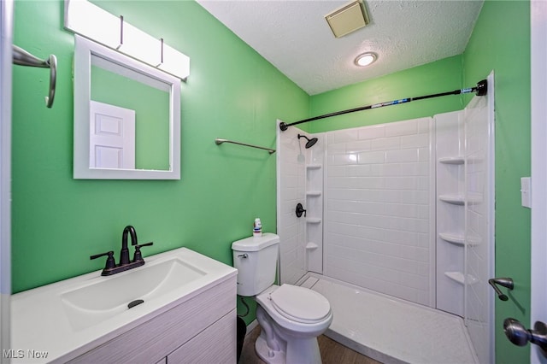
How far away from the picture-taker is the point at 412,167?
6.12ft

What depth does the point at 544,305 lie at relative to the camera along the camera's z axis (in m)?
0.44

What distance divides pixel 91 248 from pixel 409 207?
7.66ft

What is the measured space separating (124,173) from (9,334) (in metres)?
0.75

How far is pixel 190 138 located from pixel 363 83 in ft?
6.34

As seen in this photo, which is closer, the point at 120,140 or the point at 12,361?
the point at 12,361

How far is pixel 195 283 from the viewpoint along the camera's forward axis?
0.77 m

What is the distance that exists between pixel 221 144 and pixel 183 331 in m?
1.04

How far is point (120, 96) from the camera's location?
0.94 metres

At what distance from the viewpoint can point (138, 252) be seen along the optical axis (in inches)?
35.4

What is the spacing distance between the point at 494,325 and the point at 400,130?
1.55 m

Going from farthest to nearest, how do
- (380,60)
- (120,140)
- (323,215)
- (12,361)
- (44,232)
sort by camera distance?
(323,215)
(380,60)
(120,140)
(44,232)
(12,361)

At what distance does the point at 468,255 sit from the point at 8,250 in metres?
2.15

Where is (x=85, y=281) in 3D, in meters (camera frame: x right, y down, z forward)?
(-0.74, 0.39, 0.77)

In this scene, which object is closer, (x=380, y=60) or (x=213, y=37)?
(x=213, y=37)

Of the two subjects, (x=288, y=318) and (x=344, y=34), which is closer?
(x=288, y=318)

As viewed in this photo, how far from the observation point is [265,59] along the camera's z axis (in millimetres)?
1784

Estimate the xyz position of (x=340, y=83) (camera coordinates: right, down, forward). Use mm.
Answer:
(749, -1101, 2178)

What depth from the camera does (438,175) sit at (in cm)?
174

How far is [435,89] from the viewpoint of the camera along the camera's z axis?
1.81 metres

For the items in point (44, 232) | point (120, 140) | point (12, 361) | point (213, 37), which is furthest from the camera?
point (213, 37)

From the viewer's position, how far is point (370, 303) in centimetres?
188

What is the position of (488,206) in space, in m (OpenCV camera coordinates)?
(1.12, 0.13, 1.01)
